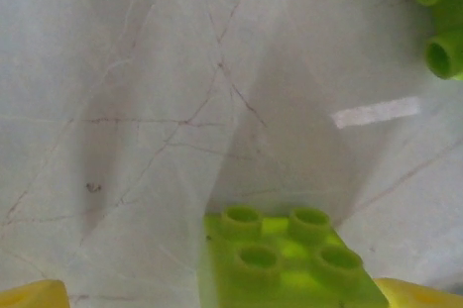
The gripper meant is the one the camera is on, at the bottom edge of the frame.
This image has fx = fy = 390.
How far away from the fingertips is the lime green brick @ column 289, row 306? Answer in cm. 3.0
